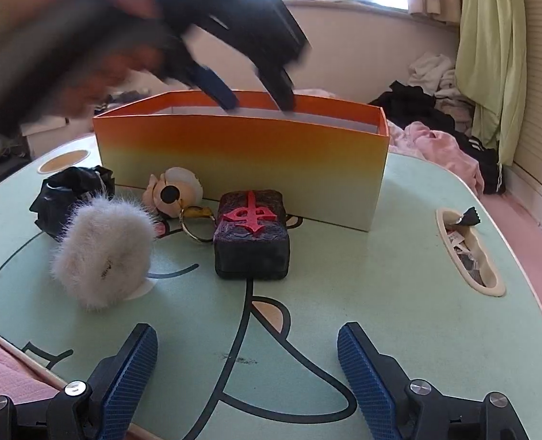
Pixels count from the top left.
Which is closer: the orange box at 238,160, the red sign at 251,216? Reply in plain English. The red sign, by the look of it.
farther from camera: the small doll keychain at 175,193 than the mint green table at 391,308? yep
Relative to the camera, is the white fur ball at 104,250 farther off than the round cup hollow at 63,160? nope
